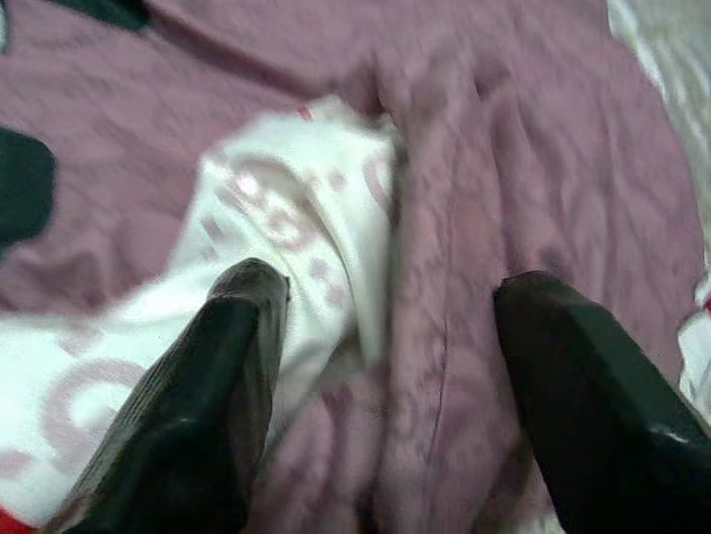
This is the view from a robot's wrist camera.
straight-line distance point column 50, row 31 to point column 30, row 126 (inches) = 2.3
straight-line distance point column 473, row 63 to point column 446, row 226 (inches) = 2.7
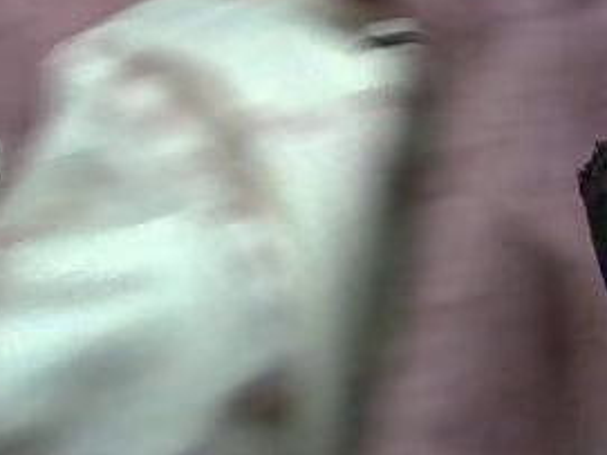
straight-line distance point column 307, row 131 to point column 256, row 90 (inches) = 0.5
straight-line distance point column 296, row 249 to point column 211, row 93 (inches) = 1.4
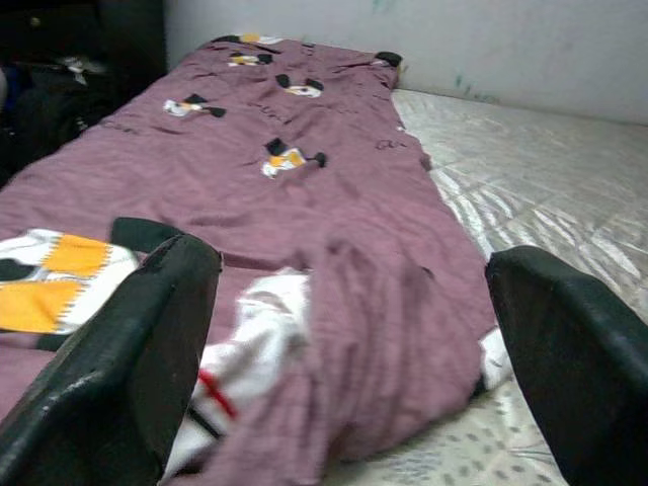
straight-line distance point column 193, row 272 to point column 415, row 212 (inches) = 20.0
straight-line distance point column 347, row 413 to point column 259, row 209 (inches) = 13.0
